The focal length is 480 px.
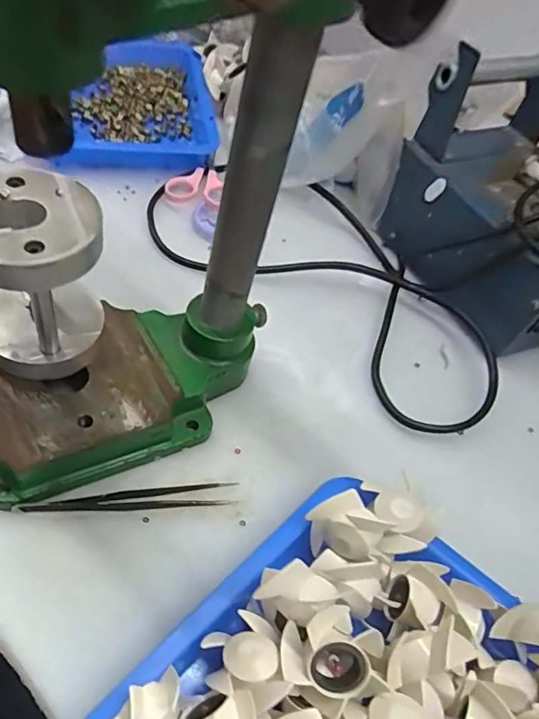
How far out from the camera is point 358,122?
472mm

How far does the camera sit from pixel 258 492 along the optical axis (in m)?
0.295

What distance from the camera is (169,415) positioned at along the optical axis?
11.29 inches

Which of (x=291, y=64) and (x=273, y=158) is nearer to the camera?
(x=291, y=64)

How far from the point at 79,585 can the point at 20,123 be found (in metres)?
0.205

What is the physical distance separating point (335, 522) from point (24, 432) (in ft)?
0.578

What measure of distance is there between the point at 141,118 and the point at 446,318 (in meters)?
0.360

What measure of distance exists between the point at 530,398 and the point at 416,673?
25.3 cm

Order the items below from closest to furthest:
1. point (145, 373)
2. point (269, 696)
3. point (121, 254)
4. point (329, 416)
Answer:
point (269, 696), point (145, 373), point (329, 416), point (121, 254)

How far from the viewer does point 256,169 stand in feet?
0.857

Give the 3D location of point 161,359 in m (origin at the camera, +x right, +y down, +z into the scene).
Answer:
(-0.073, 0.004, 0.317)

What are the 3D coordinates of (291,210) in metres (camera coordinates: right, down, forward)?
(0.008, -0.120, 0.508)

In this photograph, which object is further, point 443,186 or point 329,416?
point 443,186

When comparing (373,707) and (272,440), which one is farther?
(272,440)

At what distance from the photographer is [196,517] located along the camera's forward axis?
27.4 cm

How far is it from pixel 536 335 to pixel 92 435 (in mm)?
330

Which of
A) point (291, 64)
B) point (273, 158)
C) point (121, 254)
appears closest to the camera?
point (291, 64)

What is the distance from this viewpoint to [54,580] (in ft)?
0.735

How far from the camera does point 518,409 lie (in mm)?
394

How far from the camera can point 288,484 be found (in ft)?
0.996

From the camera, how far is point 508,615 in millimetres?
244

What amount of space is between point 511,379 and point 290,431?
0.575ft

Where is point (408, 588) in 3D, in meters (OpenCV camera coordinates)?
(0.068, 0.118, 0.242)
